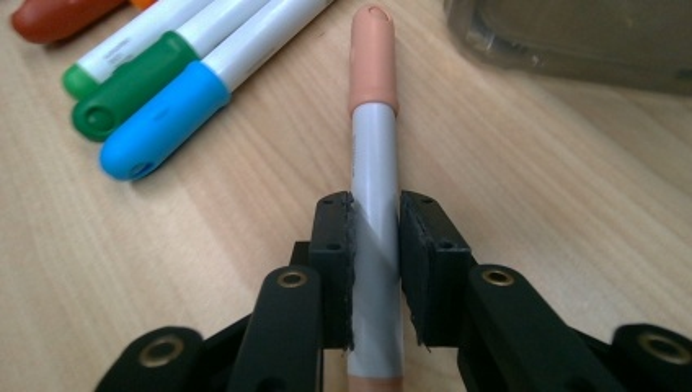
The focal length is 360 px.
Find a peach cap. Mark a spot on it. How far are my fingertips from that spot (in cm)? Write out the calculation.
Where the fingertips would meet: at (373, 217), depth ≈ 11.2 cm
Peach cap: at (372, 72), depth ≈ 11.0 cm
Ahead = object depth - fingertip depth = 11.0 - 11.2 = -0.2 cm
Right of the fingertips ≈ 0.0 cm
Down from the fingertips ≈ -4.5 cm
Straight-line distance = √(ahead² + right² + down²) = √((-0.2)² + 0.0² + (-4.5)²) = 4.5 cm
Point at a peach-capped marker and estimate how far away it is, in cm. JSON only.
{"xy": [376, 356], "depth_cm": 7.9}
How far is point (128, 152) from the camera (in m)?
0.111
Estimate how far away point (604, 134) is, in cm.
12.9
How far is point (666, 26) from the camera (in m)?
0.145
